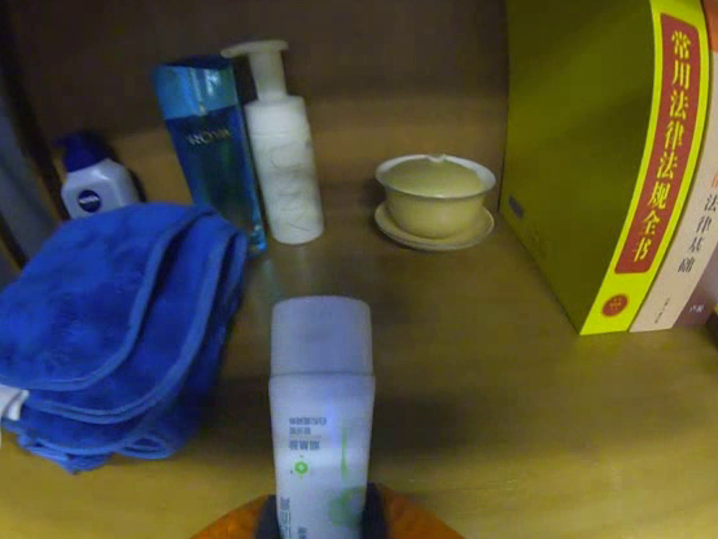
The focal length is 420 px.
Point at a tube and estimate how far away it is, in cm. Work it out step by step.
Position in the image: (320, 417)
Opposite edges: (275, 472), (367, 472)
Apparent size = 367 − 275 = 92 px
True size ≈ 2.8 cm
Depth = focal length × true size ÷ apparent size = 420 × 2.8 ÷ 92 = 12.8 cm
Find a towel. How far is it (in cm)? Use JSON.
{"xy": [104, 325], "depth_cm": 21.1}
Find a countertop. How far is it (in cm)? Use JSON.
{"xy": [517, 429], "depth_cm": 25.4}
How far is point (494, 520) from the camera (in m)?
0.211
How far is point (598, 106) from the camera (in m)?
0.202
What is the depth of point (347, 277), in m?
0.386
